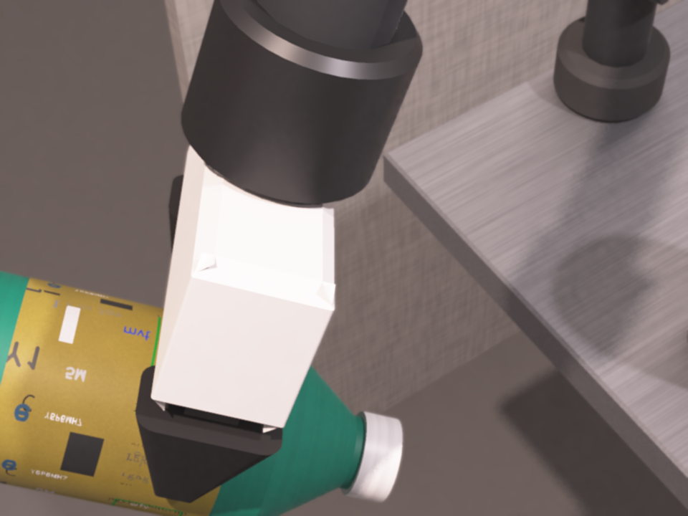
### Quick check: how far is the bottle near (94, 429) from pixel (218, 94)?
124 millimetres.

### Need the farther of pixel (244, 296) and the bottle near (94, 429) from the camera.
The bottle near (94, 429).

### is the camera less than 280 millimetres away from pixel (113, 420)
No.

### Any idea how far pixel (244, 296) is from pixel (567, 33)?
517 millimetres.

